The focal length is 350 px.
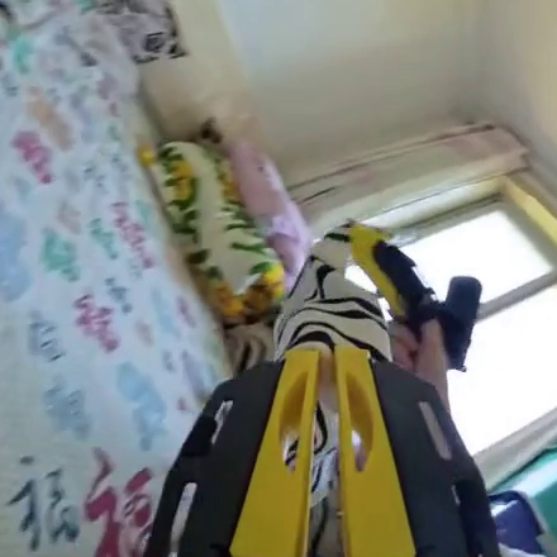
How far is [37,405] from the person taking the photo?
376 mm

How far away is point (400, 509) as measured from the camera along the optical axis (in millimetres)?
59

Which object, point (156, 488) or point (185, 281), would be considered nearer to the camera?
point (156, 488)

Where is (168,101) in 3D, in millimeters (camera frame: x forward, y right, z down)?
(2075, -699, -1114)

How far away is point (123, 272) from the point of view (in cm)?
83.0

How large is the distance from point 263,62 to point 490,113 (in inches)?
77.14

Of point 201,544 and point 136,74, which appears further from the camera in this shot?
point 136,74

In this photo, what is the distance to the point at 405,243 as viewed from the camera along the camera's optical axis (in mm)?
2401

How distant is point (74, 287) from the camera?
59.5 cm

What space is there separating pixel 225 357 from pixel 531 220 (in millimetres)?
2413

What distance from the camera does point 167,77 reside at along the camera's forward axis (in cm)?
196.9

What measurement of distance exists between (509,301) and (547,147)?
4.268 ft

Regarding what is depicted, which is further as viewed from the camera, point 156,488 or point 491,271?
point 491,271

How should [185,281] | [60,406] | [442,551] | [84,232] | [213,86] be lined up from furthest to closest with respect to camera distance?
[213,86]
[185,281]
[84,232]
[60,406]
[442,551]

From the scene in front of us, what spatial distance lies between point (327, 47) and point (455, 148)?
119.9cm

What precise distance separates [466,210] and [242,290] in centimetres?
194.5

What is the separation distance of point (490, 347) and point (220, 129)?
2.21m

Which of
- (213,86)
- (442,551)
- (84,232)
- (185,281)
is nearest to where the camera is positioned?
(442,551)

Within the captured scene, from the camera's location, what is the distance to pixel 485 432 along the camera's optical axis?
5.036ft

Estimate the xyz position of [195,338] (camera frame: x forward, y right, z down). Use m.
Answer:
(1.149, -0.277, 0.191)

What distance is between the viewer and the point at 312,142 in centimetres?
271.2

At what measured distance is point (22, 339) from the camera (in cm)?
40.9

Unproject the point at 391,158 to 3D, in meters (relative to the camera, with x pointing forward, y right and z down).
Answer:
(2.493, 0.810, -0.911)
